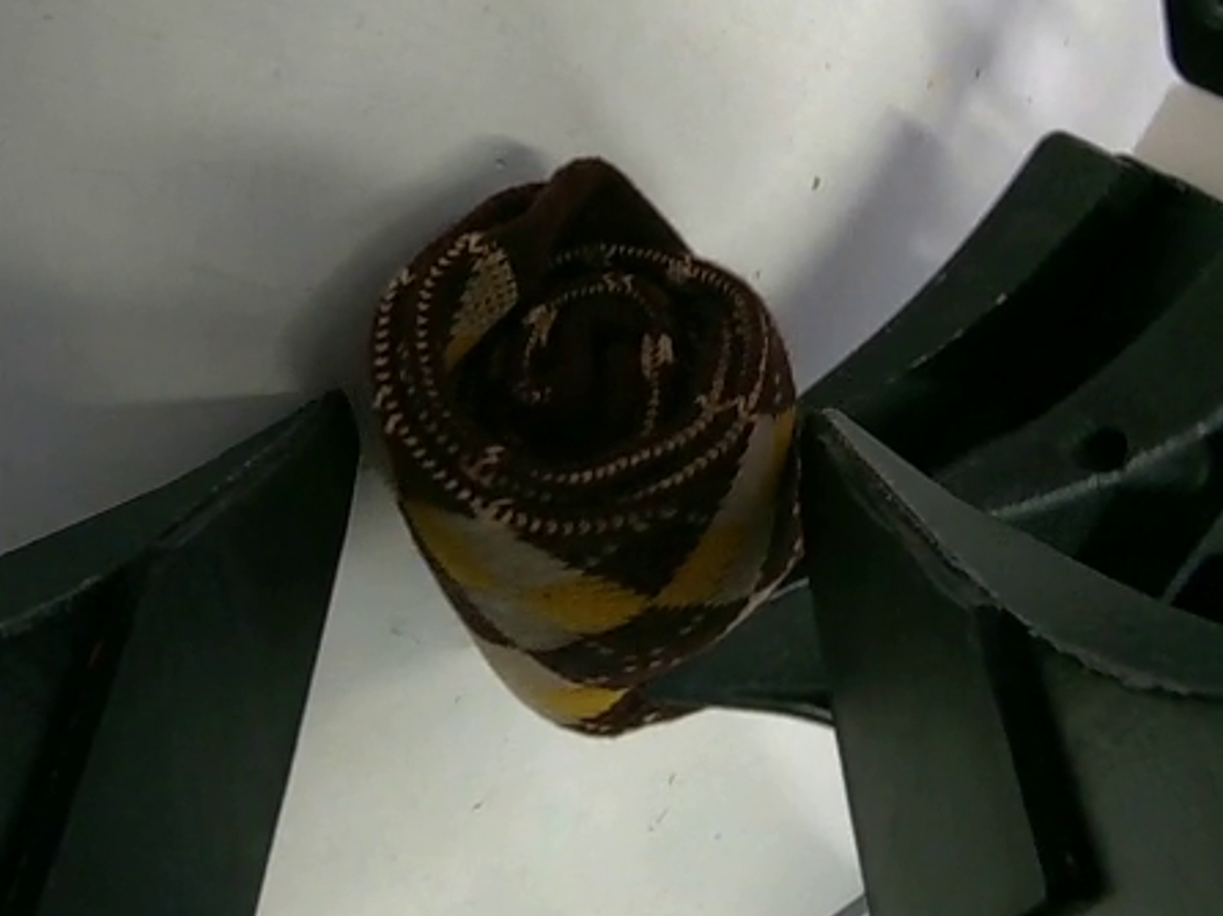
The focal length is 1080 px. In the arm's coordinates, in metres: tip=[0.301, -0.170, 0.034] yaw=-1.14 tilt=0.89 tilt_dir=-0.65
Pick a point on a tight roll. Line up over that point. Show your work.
Tight roll: pixel (593, 431)
Where the gripper would land: (570, 428)
Offset right in the picture ≈ -0.007 m, after correcting for the viewing angle (in raw pixels, the point is right of the landing spot)
Offset up in the picture ≈ 0.009 m
Picture right, in the arm's axes = (cos(yaw), sin(yaw)) = (cos(-1.14), sin(-1.14)) = (0.418, -0.909)
Picture up, in the arm's axes = (-sin(yaw), cos(yaw)) = (0.909, 0.418)
Move = offset right * picture right + offset up * picture up = -0.007 * (0.418, -0.909) + 0.009 * (0.909, 0.418) = (0.005, 0.010) m
Target = tip + move = (0.301, -0.170) + (0.005, 0.010) = (0.306, -0.160) m
Distance to move = sqrt(0.005^2 + 0.010^2) = 0.011 m
Already lined up (within 0.02 m)? 0.011 < 0.02, so yes
